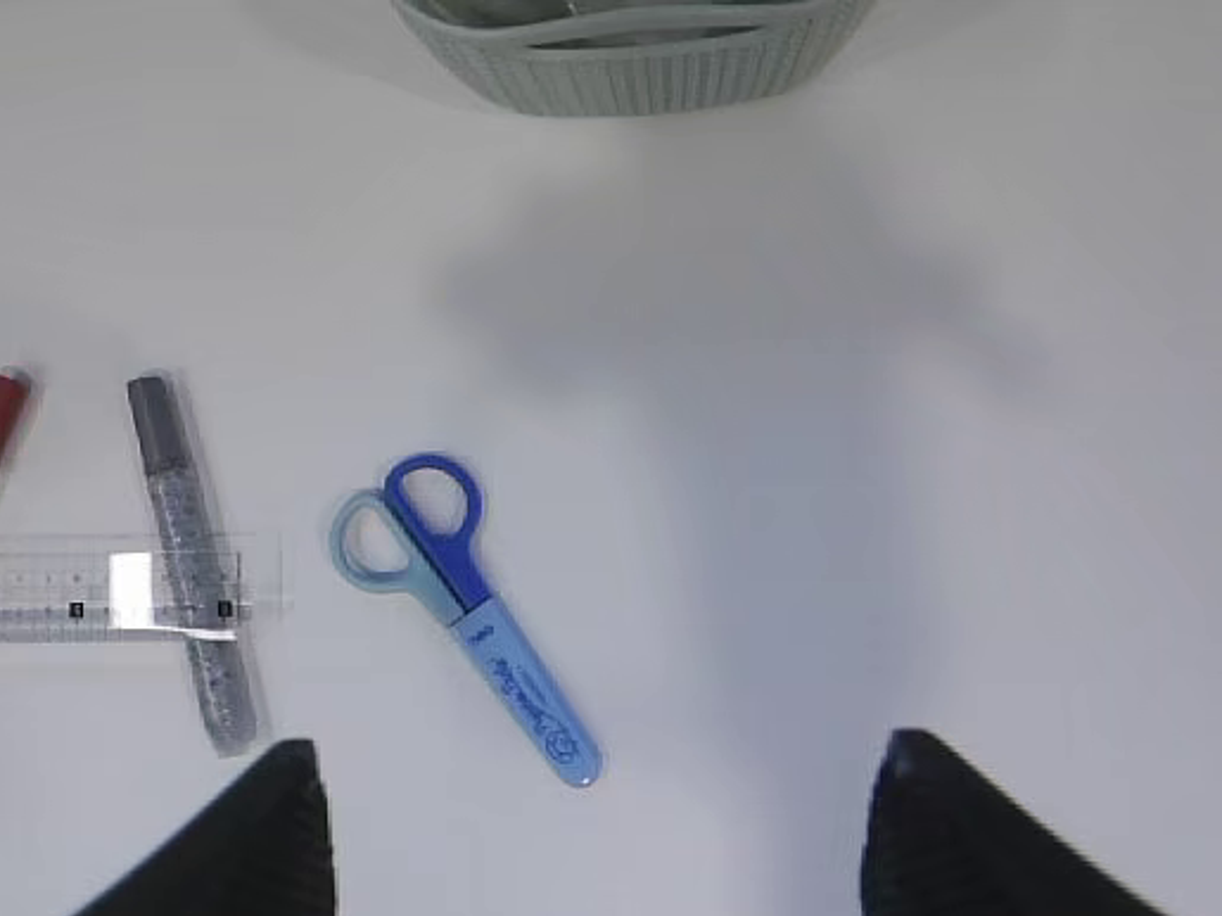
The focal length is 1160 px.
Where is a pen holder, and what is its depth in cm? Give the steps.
Position in the image: (670, 58)
Edge pixels: (437, 58), (829, 58)
Size in the image = 829 - 437 = 392 px
Physical size: about 11.9 cm
Distance = focal length * physical size / size in the image = 1160 * 11.9 / 392 = 35.2 cm
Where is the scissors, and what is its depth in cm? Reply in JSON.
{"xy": [442, 575], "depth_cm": 38.8}
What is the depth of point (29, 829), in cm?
40.2
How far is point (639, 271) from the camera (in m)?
0.392
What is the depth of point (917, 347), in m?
0.383
